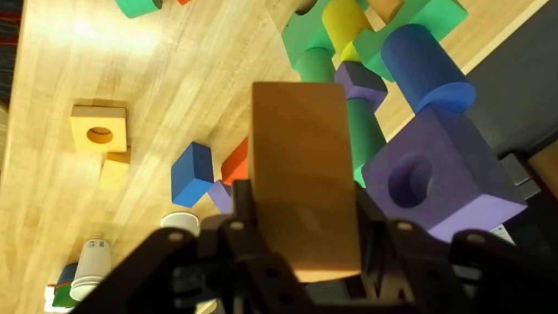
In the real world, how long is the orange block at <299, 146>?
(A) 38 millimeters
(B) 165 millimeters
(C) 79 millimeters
C
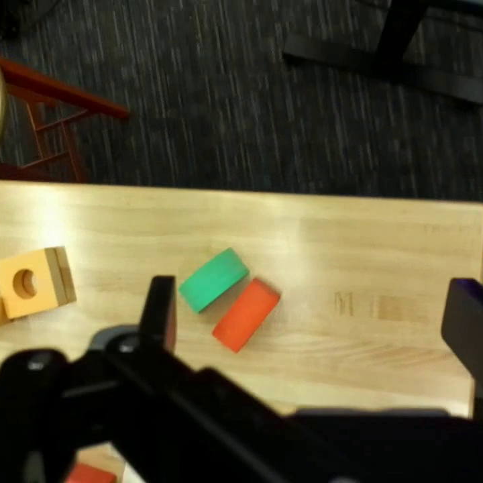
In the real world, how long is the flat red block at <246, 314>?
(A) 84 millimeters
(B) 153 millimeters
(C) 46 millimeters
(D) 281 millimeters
A
